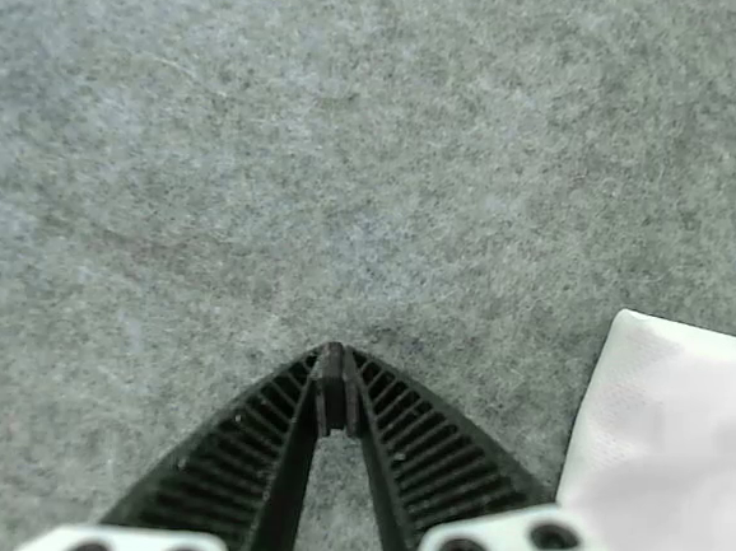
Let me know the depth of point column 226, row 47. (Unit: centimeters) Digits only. 14.4
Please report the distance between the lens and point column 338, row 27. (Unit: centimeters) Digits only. 14.6
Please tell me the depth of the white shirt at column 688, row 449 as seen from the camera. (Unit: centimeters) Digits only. 15.2
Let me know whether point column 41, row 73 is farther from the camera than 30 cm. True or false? False
